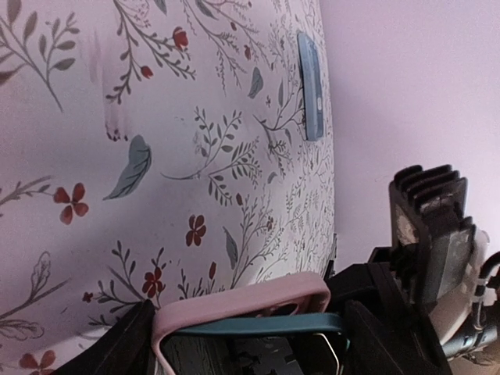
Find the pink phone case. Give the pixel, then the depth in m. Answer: (242, 301), 0.08 meters
